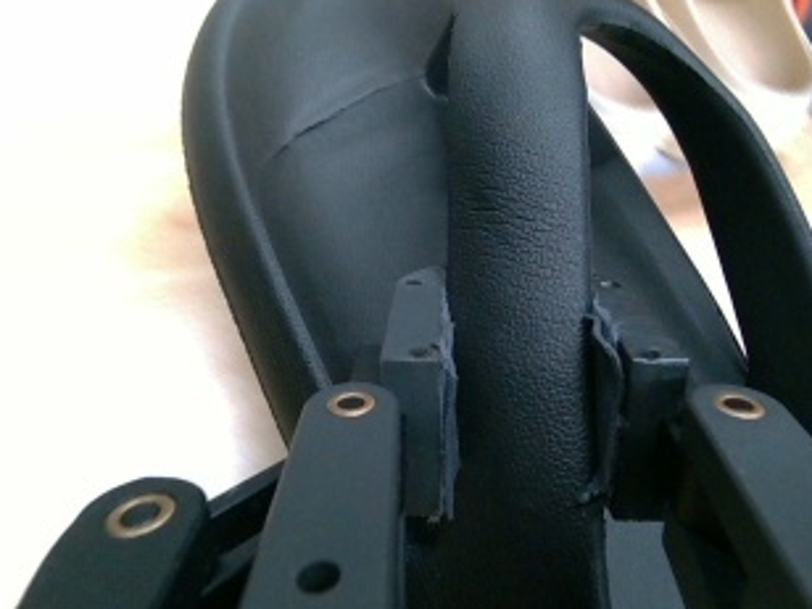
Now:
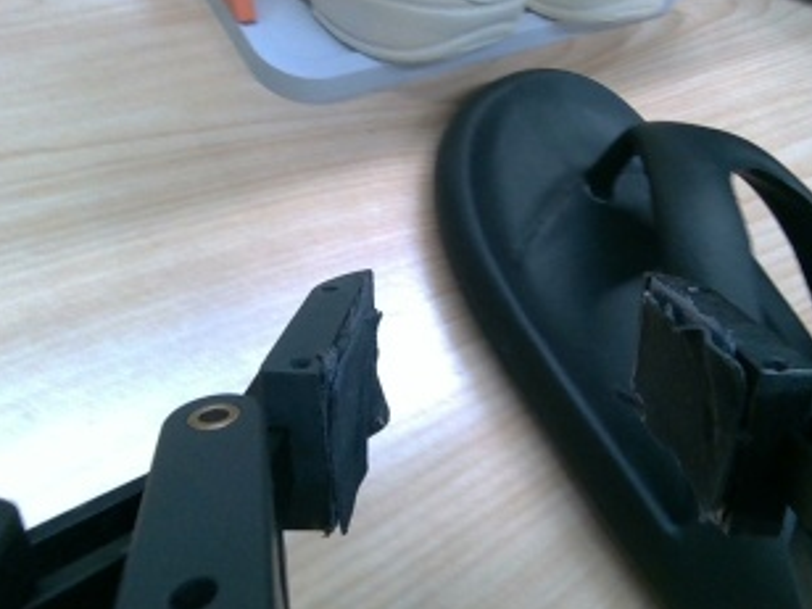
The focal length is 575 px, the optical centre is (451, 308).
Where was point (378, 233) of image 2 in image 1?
hidden
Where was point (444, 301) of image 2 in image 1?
hidden
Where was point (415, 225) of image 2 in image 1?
hidden
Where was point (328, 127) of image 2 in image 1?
hidden
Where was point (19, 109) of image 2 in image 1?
hidden
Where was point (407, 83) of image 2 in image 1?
hidden
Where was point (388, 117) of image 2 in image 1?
hidden
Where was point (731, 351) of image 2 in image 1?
on the gripper
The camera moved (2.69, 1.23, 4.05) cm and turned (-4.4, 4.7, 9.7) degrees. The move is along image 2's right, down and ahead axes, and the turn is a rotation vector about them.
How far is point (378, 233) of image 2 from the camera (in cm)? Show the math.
Match in image 1: hidden, so can't triangulate
Depth by eye ≈ 19.9 cm
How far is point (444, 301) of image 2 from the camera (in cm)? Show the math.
Match in image 1: hidden, so can't triangulate
Depth by eye ≈ 19.5 cm
